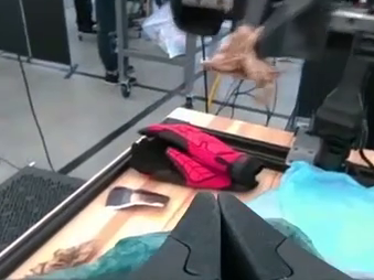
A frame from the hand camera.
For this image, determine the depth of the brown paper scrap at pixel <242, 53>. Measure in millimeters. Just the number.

228

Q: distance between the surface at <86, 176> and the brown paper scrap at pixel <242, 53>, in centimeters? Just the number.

185

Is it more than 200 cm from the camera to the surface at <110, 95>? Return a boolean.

true

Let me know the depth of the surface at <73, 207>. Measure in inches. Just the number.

23

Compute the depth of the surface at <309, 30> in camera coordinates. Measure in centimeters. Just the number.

25

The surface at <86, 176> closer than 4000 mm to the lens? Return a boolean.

true

